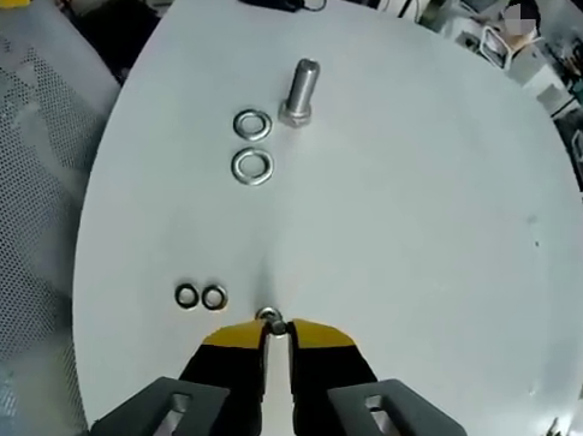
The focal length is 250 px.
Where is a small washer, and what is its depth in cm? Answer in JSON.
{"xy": [248, 114], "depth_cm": 22.8}
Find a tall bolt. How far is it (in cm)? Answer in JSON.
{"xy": [296, 108], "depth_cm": 21.4}
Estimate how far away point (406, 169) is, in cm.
23.0
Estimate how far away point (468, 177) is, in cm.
24.1
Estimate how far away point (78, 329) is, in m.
0.147
